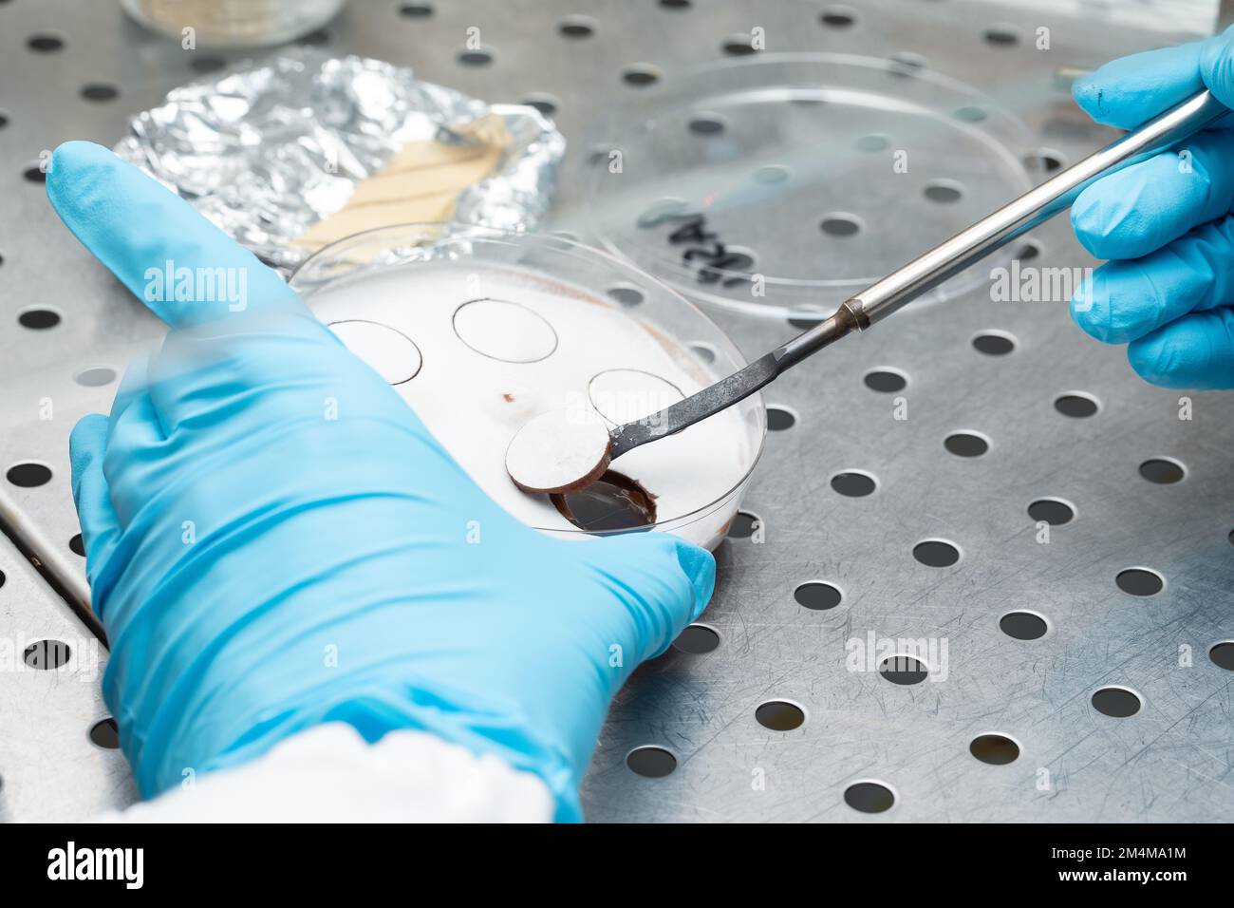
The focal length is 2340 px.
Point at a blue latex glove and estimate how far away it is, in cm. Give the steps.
Location: (324, 538)
Opposite edges: (47, 192), (590, 750)
Apparent span = √((590 - 47)² + (750 - 192)²) = 779 px
Real span ≈ 12.9 cm
Depth = focal length × real span / apparent span = 2340 × 12.9 / 779 = 38.7 cm
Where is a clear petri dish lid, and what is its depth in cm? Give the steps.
Location: (800, 176)
Opposite edges: (585, 194), (1025, 157)
Apparent span = √((1025 - 585)² + (194 - 157)²) = 442 px
Real span ≈ 10.2 cm
Depth = focal length × real span / apparent span = 2340 × 10.2 / 442 = 54.0 cm
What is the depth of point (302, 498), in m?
0.38
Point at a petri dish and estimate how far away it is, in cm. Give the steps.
Location: (542, 357)
Opposite edges: (320, 250), (749, 472)
Apparent span = √((749 - 320)² + (472 - 250)²) = 483 px
Real span ≈ 9.4 cm
Depth = focal length × real span / apparent span = 2340 × 9.4 / 483 = 45.5 cm
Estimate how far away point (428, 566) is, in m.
0.38
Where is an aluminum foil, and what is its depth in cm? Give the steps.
Location: (326, 144)
Opposite edges: (119, 144), (563, 148)
Apparent span = √((563 - 119)² + (148 - 144)²) = 444 px
Real span ≈ 9.9 cm
Depth = focal length × real span / apparent span = 2340 × 9.9 / 444 = 52.2 cm
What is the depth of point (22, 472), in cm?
45.0
